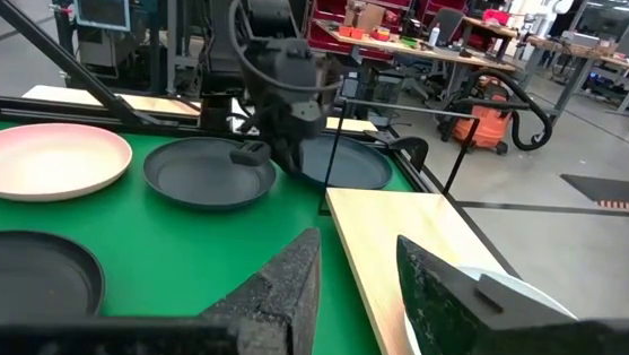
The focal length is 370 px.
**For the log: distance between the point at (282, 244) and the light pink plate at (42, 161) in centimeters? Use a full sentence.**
Measured in 3D, the distance from the point at (282, 244) to the light pink plate at (42, 161) is 35.6 cm.

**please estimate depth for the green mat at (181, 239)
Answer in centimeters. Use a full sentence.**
Seen from the camera, the green mat at (181, 239) lies at a depth of 44.2 cm.

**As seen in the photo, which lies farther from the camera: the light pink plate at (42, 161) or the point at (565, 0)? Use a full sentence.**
In terms of distance to the camera, between the light pink plate at (42, 161) and the point at (565, 0) the larger belongs to the point at (565, 0).

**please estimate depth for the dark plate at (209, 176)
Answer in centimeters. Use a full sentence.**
The estimated depth of the dark plate at (209, 176) from the camera is 55.9 cm.

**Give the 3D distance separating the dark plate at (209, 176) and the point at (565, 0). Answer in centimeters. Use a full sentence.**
Measured in 3D, the distance from the dark plate at (209, 176) to the point at (565, 0) is 345.5 cm.

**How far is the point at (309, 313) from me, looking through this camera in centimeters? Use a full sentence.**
Relative to the camera, the point at (309, 313) sits at a depth of 8.4 cm.

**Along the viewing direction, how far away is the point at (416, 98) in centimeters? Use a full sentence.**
The z-distance from the camera to the point at (416, 98) is 378.4 cm.

